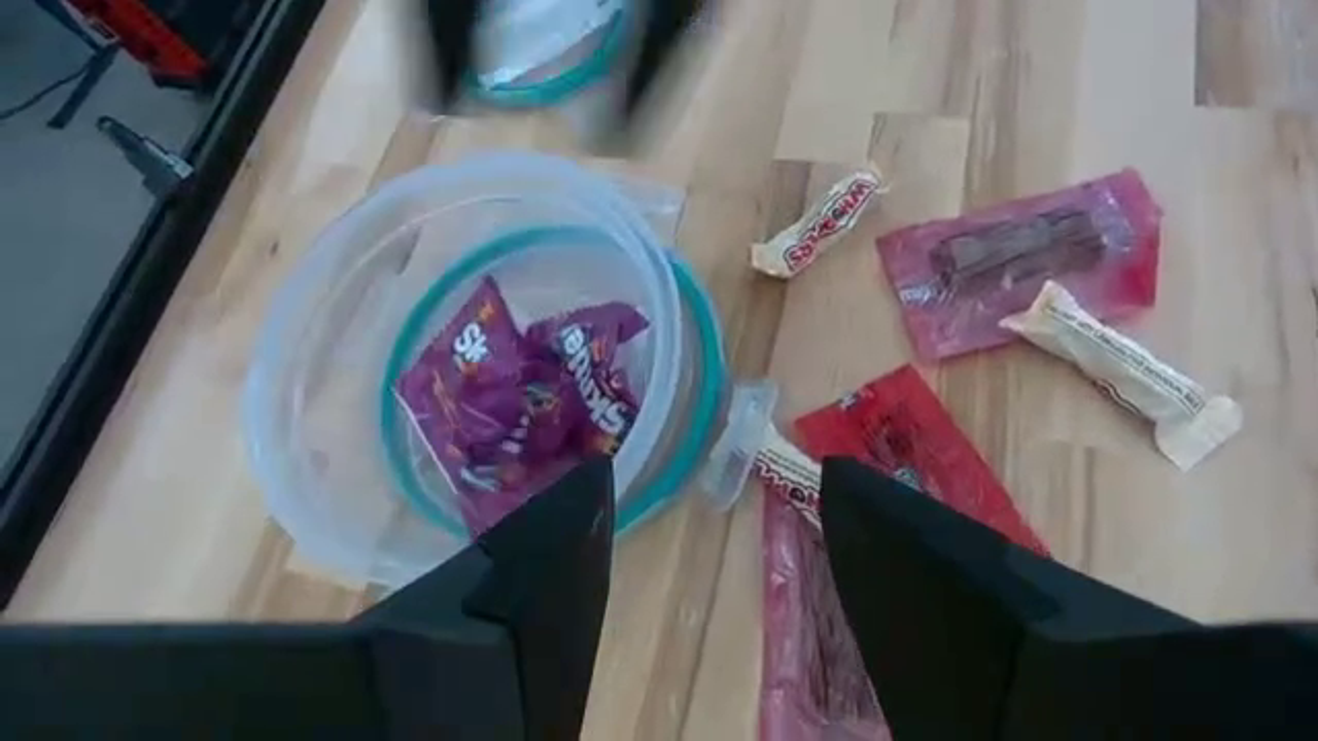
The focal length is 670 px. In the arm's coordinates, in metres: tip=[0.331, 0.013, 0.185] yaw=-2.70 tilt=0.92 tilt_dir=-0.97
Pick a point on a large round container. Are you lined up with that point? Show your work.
Large round container: at (509, 217)
Going straight down, the gripper lands at: (781, 660)
Gap right in the picture ≈ -0.118 m
Gap up in the picture ≈ 0.209 m
Picture right, in the arm's axes = (cos(yaw), sin(yaw)) = (cos(-2.70), sin(-2.70)) = (-0.904, -0.427)
Picture up, in the arm's axes = (-sin(yaw), cos(yaw)) = (0.427, -0.904)
Move = gap right × picture right + gap up × picture up = -0.118 × (-0.904, -0.427) + 0.209 × (0.427, -0.904) = (0.196, -0.139) m
Goal = tip + move = (0.331, 0.013) + (0.196, -0.139) = (0.527, -0.126) m
Distance to move = √(0.196² + (-0.139)²) = 0.240 m
Lined up (within 0.02 m)? 0.240 ≥ 0.02, so no
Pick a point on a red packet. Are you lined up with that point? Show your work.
Red packet: at (890, 429)
Going straight down, the gripper lands at: (781, 660)
Gap right in the picture ≈ 0.053 m
Gap up in the picture ≈ 0.084 m
Picture right, in the arm's axes = (cos(yaw), sin(yaw)) = (cos(-2.70), sin(-2.70)) = (-0.904, -0.427)
Picture up, in the arm's axes = (-sin(yaw), cos(yaw)) = (0.427, -0.904)
Move = gap right × picture right + gap up × picture up = 0.053 × (-0.904, -0.427) + 0.084 × (0.427, -0.904) = (-0.012, -0.099) m
Goal = tip + move = (0.331, 0.013) + (-0.012, -0.099) = (0.319, -0.086) m
Distance to move = √((-0.012)² + (-0.099)²) = 0.100 m
Lined up (within 0.02 m)? 0.100 ≥ 0.02, so no
